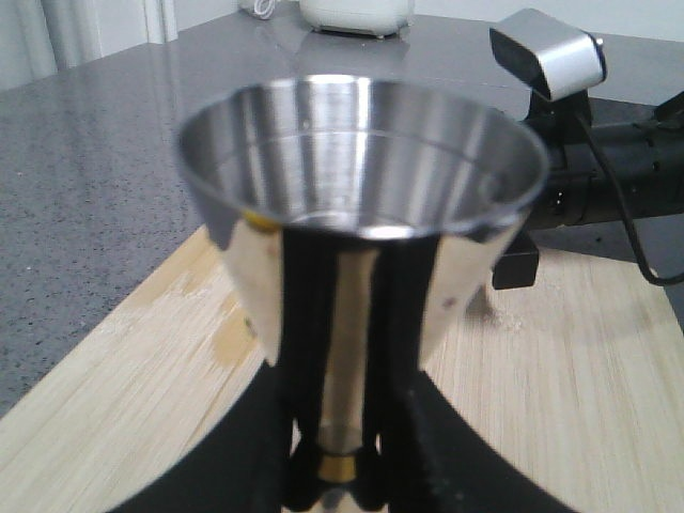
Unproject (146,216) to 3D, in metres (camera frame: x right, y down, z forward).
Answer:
(-0.140, -0.013, 0.377)

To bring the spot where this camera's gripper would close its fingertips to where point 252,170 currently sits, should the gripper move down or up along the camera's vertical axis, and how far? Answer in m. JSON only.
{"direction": "up", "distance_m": 0.046}

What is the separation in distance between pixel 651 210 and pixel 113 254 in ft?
1.045

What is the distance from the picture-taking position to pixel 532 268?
25.0cm

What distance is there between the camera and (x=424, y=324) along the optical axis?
7.3cm

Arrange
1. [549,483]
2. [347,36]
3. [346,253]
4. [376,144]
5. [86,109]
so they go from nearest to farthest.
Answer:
1. [346,253]
2. [376,144]
3. [549,483]
4. [86,109]
5. [347,36]

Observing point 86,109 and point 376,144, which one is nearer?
point 376,144

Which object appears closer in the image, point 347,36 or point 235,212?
point 235,212

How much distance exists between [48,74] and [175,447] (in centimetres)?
61.0

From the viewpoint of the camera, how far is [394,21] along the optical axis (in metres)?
0.959

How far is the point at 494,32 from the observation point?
0.272 meters

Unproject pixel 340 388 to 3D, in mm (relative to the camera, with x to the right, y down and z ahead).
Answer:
(0, 23, 79)

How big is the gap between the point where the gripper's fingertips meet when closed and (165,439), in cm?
11.7

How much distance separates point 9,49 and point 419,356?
2.226 feet

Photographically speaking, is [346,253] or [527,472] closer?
[346,253]

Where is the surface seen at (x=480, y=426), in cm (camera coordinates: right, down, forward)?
(5.6, 7.9, 21.7)

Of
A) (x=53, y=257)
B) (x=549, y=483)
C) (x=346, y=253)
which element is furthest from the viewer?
(x=53, y=257)

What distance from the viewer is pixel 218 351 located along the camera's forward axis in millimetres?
242

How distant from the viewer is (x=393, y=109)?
4.22 inches

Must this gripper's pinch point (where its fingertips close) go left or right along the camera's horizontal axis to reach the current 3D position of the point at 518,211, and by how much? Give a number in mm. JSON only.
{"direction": "right", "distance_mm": 24}

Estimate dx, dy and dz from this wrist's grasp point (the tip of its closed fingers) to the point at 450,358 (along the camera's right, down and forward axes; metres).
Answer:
(0.051, 0.025, 0.133)

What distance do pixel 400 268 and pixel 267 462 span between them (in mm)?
32

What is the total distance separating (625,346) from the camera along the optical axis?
26.5 centimetres

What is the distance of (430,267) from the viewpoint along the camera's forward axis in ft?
0.210

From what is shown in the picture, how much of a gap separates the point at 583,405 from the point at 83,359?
0.218 m

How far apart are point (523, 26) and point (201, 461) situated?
25.3cm

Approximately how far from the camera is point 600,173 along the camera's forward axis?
0.279 metres
